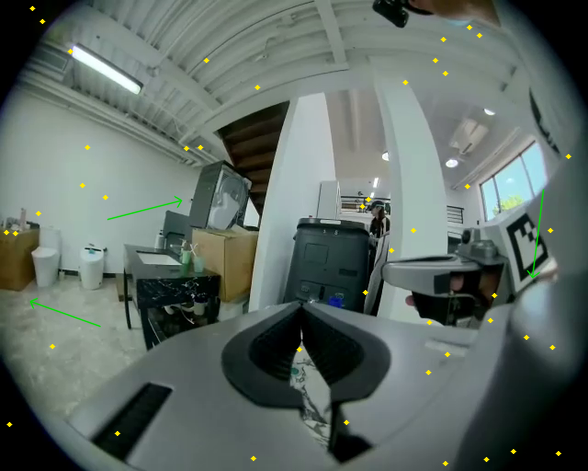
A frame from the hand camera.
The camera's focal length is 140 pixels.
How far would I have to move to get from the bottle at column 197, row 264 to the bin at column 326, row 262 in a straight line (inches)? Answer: I get 33.2 in.
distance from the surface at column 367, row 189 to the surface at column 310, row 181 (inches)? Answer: Looks like 202.8 in.
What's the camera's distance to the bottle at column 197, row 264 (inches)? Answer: Approximately 31.0 in.
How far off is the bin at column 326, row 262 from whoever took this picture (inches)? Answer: Looks like 34.4 in.
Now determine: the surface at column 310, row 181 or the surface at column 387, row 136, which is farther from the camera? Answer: The surface at column 310, row 181, I'd say.
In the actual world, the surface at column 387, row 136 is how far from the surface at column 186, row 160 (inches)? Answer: About 138.2 in, straight-line.
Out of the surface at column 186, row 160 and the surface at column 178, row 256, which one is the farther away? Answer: Probably the surface at column 186, row 160.
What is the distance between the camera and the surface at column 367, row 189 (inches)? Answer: Its depth is about 220.8 in.
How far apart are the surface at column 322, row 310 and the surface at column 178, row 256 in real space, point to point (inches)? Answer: approx 58.2 in
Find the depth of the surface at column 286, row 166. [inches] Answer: About 42.5 in from the camera.
